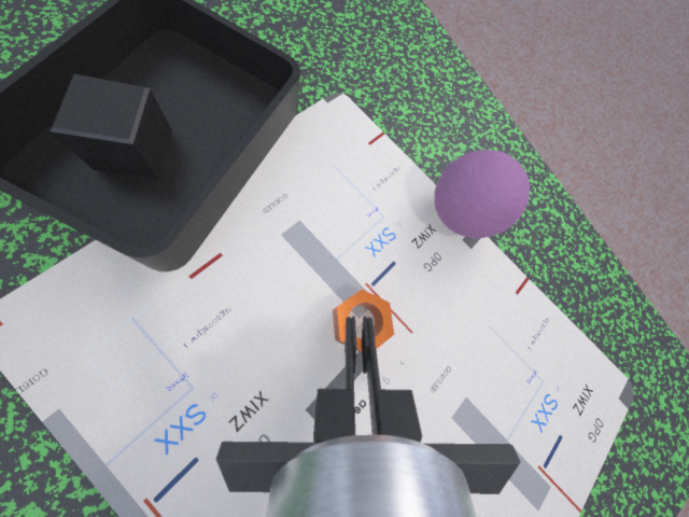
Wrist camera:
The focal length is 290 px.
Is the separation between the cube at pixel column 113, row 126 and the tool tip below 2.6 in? no
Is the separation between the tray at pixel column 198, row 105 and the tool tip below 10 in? yes
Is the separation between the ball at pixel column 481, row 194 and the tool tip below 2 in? no
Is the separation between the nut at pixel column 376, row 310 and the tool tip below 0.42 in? no
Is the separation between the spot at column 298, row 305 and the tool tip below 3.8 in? yes
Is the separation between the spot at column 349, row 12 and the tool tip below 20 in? yes
